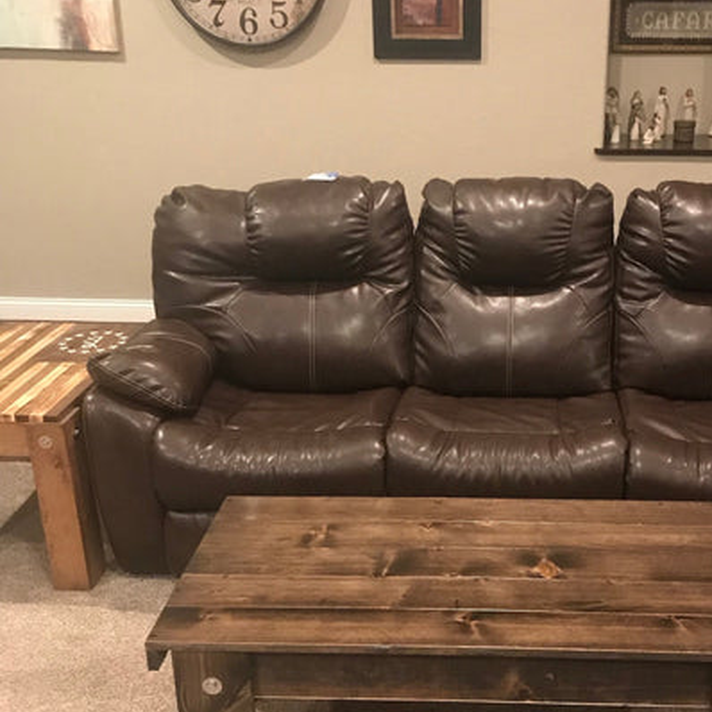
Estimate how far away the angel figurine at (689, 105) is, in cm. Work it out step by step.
Edges: (688, 87), (688, 121)
Physical span ≈ 15.1 cm
Span in the image = 121 − 87 = 34 px
Focal length ≈ 1050 px
Depth = focal length × physical span / span in the image = 1050 × 15.1 / 34 = 466.3 cm
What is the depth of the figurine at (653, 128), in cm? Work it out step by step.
Edges: (657, 115), (647, 146)
Physical span ≈ 14.2 cm
Span in the image = √((657 − 647)² + (146 − 115)²) = 33 px
Depth = focal length × physical span / span in the image = 1050 × 14.2 / 33 = 451.8 cm
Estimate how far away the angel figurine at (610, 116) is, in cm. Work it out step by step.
Edges: (612, 86), (610, 144)
Physical span ≈ 25.4 cm
Span in the image = √((612 − 610)² + (144 − 86)²) = 58 px
Depth = focal length × physical span / span in the image = 1050 × 25.4 / 58 = 459.8 cm
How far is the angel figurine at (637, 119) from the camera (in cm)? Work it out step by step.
Edges: (639, 90), (633, 142)
Physical span ≈ 23.0 cm
Span in the image = √((639 − 633)² + (142 − 90)²) = 52 px
Depth = focal length × physical span / span in the image = 1050 × 23.0 / 52 = 464.4 cm
